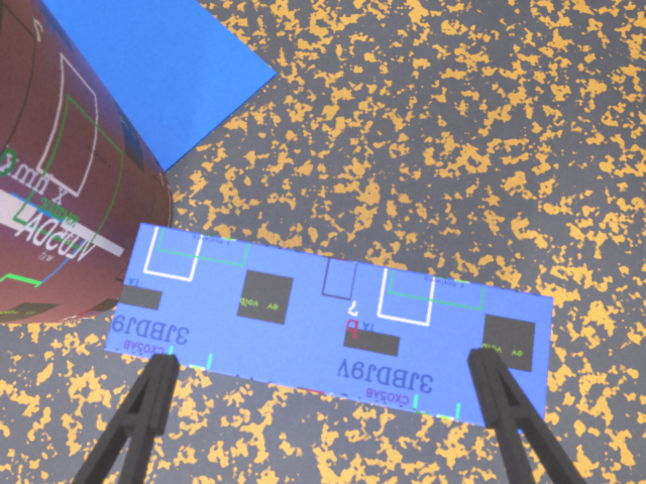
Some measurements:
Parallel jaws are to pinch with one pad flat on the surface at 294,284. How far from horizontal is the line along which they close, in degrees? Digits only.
90
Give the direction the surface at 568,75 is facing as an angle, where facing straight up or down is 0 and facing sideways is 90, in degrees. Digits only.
0
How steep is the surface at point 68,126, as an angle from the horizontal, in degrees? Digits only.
87
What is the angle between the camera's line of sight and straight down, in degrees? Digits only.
14
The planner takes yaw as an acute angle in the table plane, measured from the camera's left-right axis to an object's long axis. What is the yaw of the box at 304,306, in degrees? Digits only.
11
